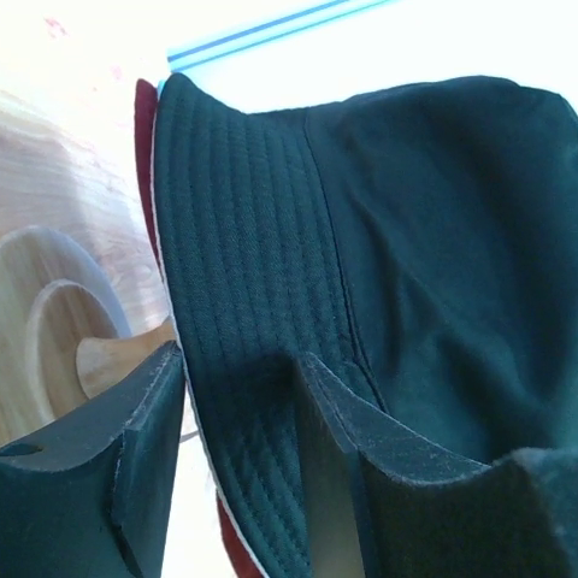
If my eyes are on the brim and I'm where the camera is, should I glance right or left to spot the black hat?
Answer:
Right.
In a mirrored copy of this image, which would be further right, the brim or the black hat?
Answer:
The brim.
